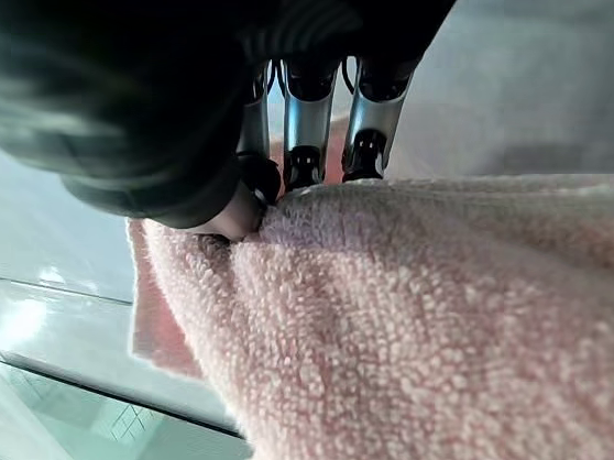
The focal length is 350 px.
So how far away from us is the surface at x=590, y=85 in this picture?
It's about 23.6 centimetres away.
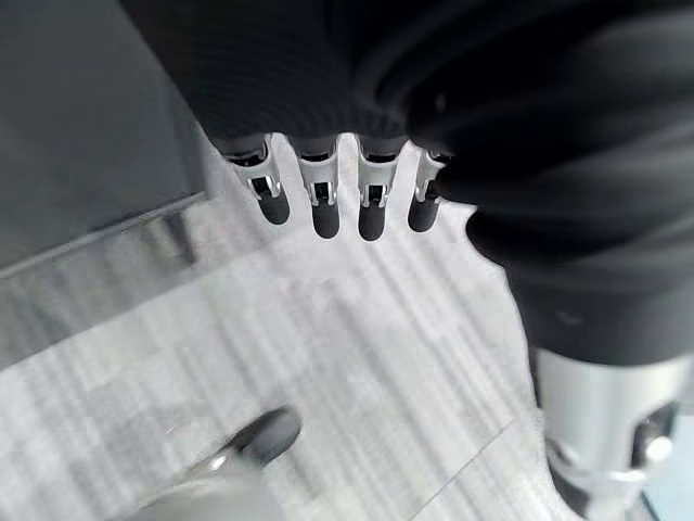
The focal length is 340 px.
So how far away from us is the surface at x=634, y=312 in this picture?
It's about 7.3 centimetres away.
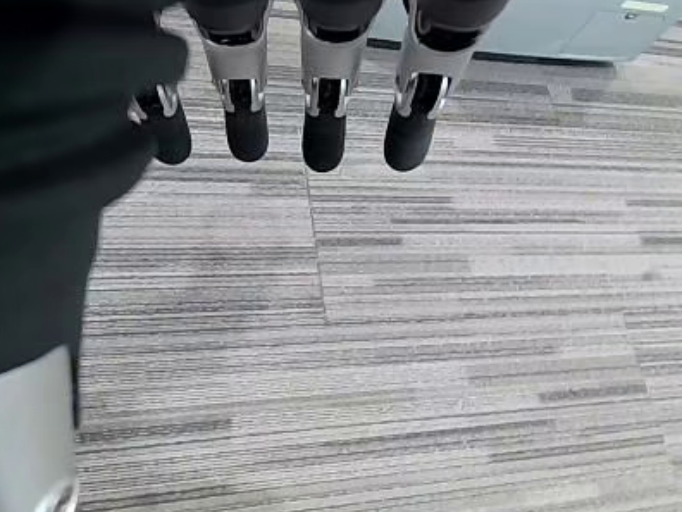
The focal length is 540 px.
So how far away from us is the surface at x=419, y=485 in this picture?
It's about 64.1 centimetres away.
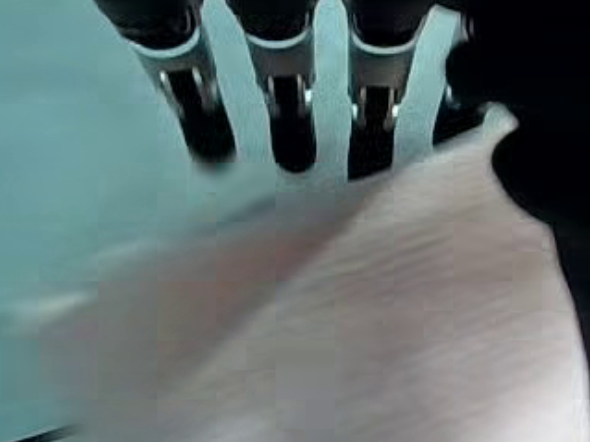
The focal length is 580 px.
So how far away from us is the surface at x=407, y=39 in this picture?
It's about 13.8 centimetres away.
